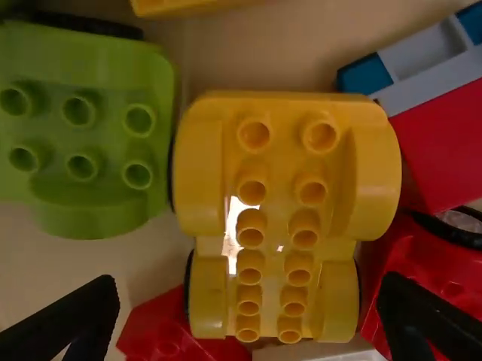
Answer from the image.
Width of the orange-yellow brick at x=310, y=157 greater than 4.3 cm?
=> yes
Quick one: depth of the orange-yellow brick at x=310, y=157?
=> 8.1 cm
